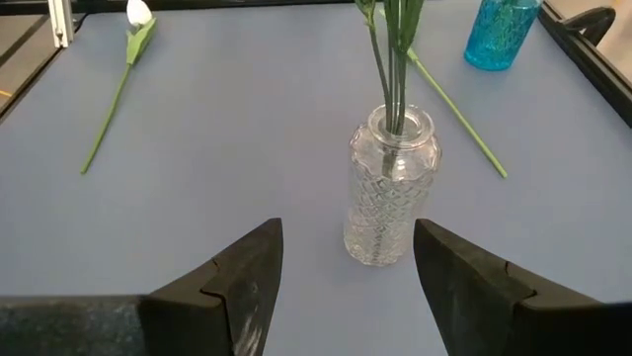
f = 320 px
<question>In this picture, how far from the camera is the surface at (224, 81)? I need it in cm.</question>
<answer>41.9 centimeters</answer>
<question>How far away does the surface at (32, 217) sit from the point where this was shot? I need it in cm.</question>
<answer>30.2 centimeters</answer>
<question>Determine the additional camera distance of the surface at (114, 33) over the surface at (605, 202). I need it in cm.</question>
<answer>20.1 centimeters</answer>
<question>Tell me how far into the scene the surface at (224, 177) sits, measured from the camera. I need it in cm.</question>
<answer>32.6 centimeters</answer>
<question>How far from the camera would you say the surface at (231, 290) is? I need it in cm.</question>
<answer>6.1 centimeters</answer>
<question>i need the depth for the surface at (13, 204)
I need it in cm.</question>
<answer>31.1 centimeters</answer>
